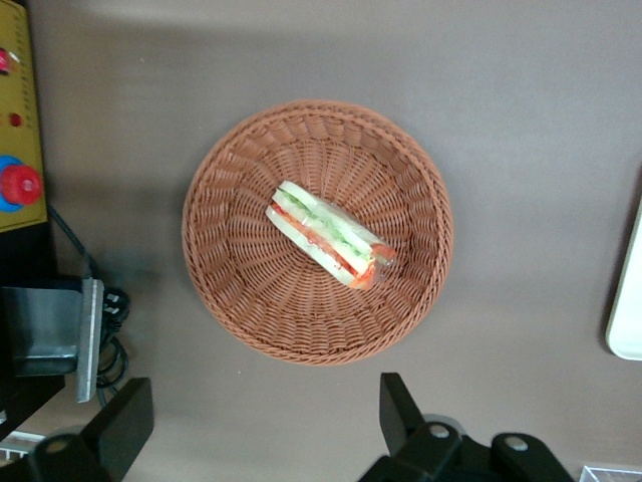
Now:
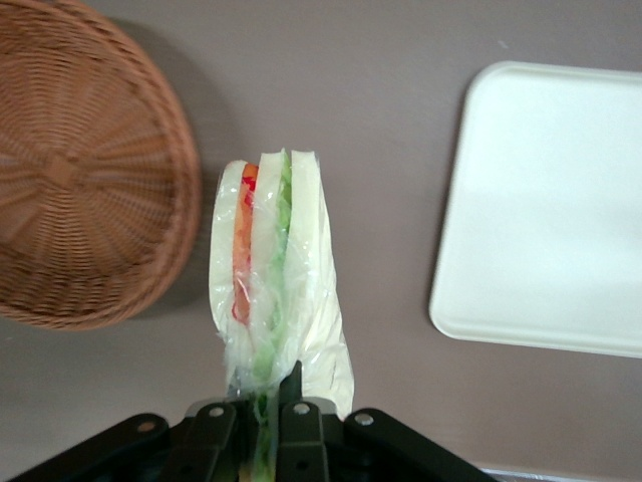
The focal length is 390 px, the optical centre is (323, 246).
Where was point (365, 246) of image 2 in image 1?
[555, 284]
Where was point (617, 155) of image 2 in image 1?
out of view
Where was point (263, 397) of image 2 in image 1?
moved
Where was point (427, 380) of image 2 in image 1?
[600, 394]
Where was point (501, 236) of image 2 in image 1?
out of view
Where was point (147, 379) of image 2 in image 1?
[356, 402]
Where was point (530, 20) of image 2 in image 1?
out of view
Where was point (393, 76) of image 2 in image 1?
[588, 150]
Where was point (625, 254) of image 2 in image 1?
out of view
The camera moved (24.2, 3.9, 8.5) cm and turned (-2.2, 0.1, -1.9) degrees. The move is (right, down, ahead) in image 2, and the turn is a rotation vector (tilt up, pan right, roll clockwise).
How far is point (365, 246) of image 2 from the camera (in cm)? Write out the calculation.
In image 1: (555, 284)
Lens distortion: small
Without the rotation = (555, 284) rotated by (2.2, -0.1, 1.9) degrees = (552, 277)
Parallax in x = 552 − 365 = 187 px
Pixels from centre = 552 − 323 = 229 px
Depth = (focal length × move right − pixels from centre × move ahead) / parallax = (390 × 24.2 − 229 × 8.5) / 187 = (9438 − 1946.5) / 187 = 7491.5 / 187 = 40.1 cm
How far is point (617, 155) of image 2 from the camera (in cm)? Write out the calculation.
In image 1: out of view, so can't triangulate
Estimated depth ≈ 36.2 cm
